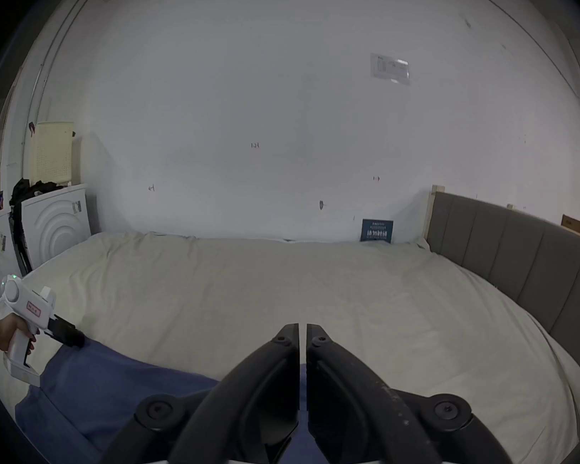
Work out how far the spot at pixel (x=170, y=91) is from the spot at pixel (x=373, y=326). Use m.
1.413 m.

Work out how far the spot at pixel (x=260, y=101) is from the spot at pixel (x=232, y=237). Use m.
0.711 m.

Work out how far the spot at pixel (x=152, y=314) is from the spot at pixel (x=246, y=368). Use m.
0.488 m.

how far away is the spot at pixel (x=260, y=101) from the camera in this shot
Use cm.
86.1 cm.

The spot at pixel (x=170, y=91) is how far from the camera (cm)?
84.5 cm.

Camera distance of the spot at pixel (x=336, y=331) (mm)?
388 mm.

